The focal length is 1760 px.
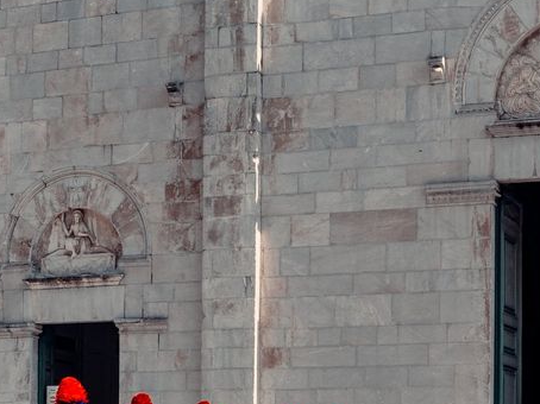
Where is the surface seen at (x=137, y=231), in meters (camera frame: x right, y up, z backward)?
(-1.65, -0.36, -21.97)

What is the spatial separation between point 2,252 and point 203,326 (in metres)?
3.30

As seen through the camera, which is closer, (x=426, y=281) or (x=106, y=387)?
(x=426, y=281)

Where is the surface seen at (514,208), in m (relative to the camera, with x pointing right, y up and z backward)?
(2.88, -0.08, -20.66)

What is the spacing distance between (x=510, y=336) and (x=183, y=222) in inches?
167

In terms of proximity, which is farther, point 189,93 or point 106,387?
point 106,387

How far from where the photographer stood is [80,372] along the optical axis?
79.1 ft

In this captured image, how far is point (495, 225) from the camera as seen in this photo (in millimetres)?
19731

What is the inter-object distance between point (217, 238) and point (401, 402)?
304 cm

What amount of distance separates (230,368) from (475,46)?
186 inches

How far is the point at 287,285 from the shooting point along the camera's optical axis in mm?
20756

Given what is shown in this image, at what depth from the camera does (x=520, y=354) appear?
20.8 meters

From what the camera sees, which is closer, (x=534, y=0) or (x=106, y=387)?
(x=534, y=0)

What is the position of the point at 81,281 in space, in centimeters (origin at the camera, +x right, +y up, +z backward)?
(-236, -99, -2213)

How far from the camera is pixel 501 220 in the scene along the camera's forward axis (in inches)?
787

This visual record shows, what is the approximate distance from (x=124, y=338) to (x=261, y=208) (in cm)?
245

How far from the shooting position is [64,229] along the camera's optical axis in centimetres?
2250

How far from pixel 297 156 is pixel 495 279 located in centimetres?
287

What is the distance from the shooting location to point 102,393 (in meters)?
26.2

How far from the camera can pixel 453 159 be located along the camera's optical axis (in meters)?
20.0

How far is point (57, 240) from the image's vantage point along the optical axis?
74.0ft
